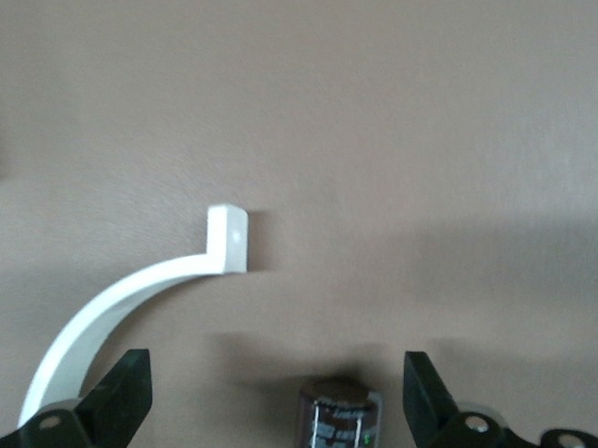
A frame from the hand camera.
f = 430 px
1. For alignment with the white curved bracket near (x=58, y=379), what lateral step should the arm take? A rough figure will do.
left by 0.09m
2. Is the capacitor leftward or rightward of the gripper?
right
